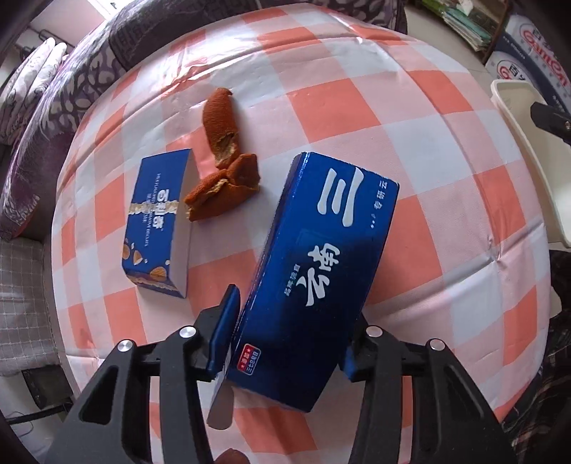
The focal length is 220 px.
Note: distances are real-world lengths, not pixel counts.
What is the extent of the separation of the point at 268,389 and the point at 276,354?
19 millimetres

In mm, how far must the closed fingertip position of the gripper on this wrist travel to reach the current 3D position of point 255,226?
45

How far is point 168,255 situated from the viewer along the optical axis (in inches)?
4.98

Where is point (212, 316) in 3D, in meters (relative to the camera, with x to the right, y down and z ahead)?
(-0.029, 0.034, 0.086)

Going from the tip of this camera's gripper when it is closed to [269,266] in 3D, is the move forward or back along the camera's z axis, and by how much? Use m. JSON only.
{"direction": "back", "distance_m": 0.051}

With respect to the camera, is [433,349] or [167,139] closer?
[433,349]

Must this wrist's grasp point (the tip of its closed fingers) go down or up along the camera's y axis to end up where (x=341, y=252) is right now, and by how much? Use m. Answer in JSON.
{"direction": "up", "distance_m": 0.029}

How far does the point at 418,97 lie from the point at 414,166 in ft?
0.232

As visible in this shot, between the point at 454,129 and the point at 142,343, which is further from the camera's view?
the point at 142,343

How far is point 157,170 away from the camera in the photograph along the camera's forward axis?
0.140 metres

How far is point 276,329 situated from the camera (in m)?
0.078

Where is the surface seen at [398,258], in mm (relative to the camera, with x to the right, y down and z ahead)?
(71, 13, 119)

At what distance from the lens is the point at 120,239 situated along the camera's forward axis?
0.161 meters

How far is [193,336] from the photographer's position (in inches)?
2.81

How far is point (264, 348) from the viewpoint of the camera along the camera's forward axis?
0.078 meters

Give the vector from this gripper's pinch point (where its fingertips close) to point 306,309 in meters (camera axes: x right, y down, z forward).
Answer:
(0.010, -0.008, -0.053)

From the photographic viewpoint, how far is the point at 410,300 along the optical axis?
113 millimetres

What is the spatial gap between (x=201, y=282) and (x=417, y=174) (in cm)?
16.4

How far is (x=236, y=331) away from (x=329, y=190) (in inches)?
2.71

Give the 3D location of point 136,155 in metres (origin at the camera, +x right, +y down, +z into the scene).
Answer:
(-0.141, -0.079, 0.169)

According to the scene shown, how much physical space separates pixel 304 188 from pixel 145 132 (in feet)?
0.612

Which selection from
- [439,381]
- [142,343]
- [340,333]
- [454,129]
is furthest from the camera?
[142,343]

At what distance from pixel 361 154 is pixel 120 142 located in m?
0.235

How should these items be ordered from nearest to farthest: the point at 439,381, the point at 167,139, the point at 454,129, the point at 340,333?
1. the point at 439,381
2. the point at 340,333
3. the point at 454,129
4. the point at 167,139

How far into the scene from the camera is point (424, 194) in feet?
0.395

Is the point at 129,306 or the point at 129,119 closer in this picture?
the point at 129,306

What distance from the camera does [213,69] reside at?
0.161 meters
